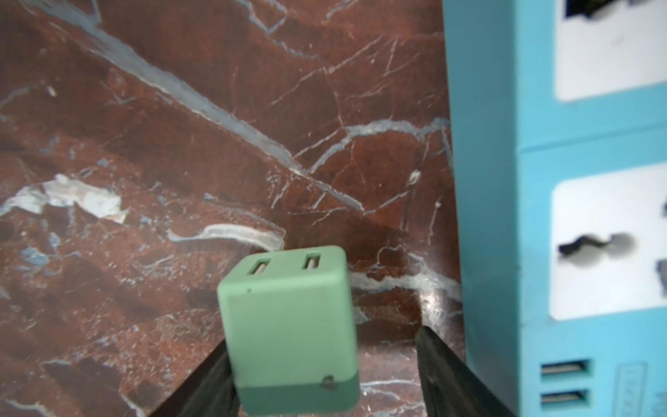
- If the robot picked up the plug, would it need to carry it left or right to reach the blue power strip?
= right
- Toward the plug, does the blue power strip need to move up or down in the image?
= down
